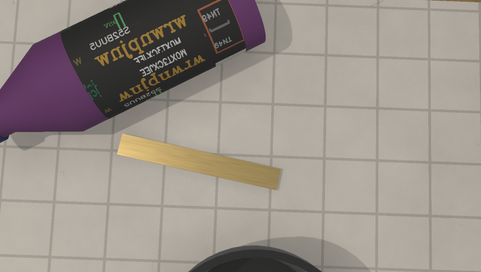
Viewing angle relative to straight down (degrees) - 6 deg
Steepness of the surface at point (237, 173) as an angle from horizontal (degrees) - 0 deg
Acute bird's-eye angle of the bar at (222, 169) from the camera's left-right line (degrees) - 13 deg
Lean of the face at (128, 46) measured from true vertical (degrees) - 80 deg
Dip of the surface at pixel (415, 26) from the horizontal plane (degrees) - 0 deg
